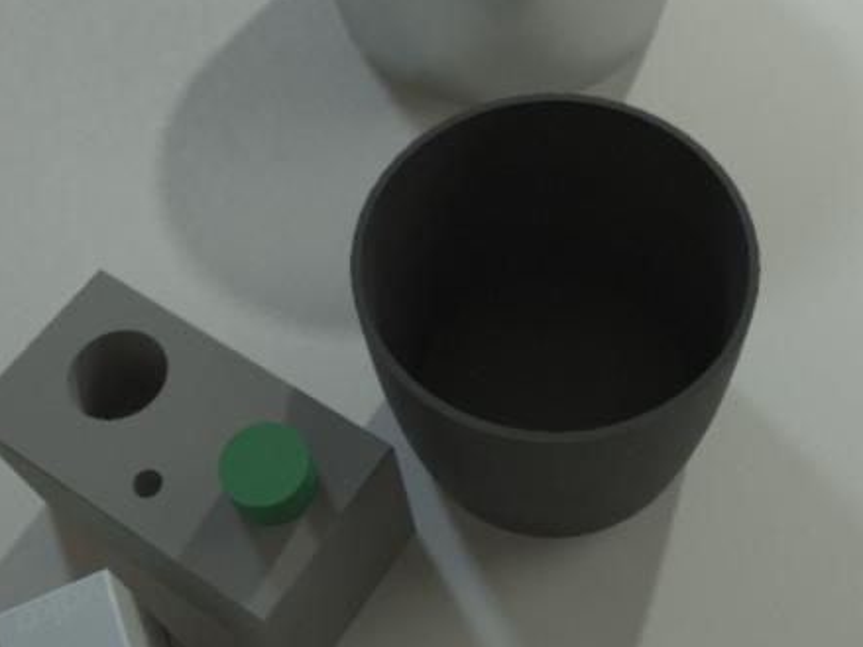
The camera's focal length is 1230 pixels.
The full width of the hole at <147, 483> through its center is 6 mm.
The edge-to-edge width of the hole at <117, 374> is 20 mm.
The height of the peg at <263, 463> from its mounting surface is 10 mm.
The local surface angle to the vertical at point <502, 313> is 90°.
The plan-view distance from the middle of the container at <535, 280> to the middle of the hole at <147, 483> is 85 mm.
